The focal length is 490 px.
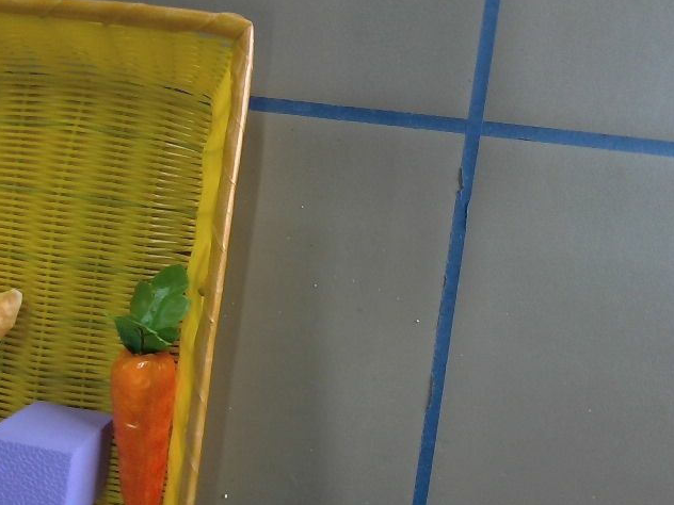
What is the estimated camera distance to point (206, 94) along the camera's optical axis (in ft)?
1.105

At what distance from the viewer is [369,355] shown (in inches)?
13.99

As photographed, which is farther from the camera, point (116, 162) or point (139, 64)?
point (116, 162)

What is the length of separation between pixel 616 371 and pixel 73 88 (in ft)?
1.416

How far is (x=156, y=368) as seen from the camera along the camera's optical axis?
32.2 centimetres

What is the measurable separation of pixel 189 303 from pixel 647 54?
351 mm

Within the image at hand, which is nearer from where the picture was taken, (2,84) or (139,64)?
(139,64)

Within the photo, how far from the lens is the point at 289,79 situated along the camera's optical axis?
1.140 ft

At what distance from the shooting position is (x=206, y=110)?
13.54 inches

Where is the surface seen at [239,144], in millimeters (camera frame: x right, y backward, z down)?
(-57, -289, -64)

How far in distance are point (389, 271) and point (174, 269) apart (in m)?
0.151

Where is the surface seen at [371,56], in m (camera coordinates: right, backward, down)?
(0.024, -0.343, -0.137)

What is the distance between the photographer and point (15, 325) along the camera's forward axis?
360mm

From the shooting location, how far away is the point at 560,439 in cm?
35.0

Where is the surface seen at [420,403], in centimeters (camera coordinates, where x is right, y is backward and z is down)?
(6.0, -35.5, 10.8)

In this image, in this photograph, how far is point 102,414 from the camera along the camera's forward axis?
1.167 feet

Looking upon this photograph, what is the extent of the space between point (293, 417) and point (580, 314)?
8.52 inches

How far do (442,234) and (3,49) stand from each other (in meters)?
0.325

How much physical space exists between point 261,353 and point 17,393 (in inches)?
7.26

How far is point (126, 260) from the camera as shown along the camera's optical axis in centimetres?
35.3
